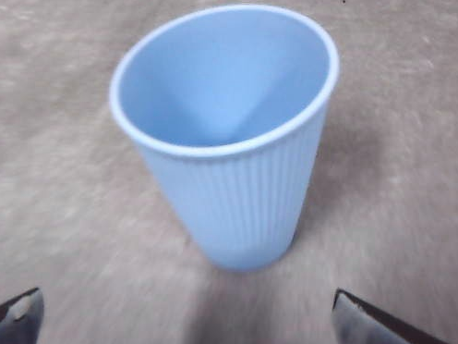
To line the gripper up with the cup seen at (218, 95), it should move 13 millimetres to the right and 56 millimetres up.
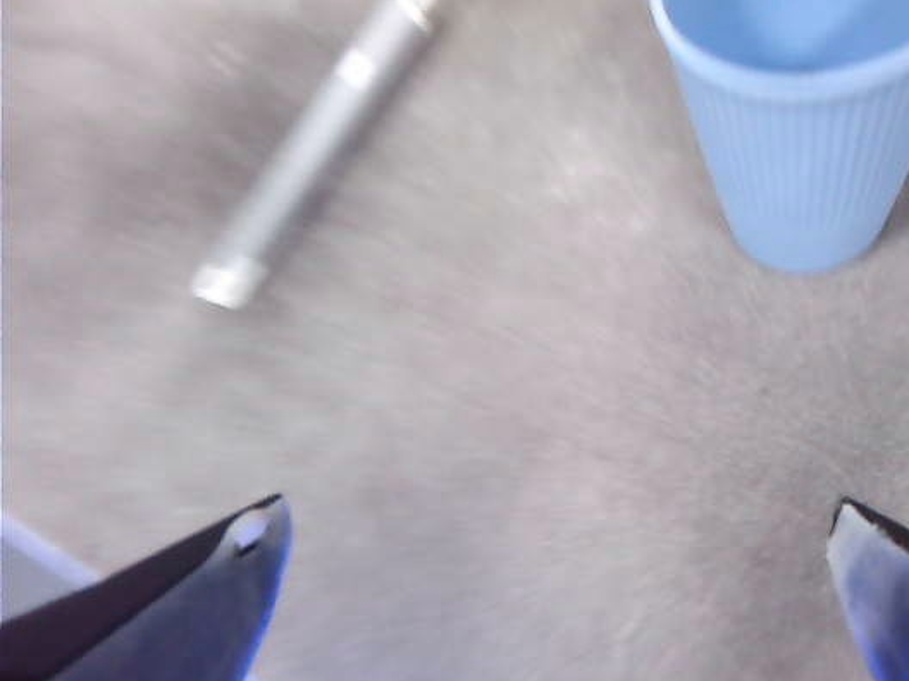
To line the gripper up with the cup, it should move 86 millimetres to the right and 74 millimetres up.
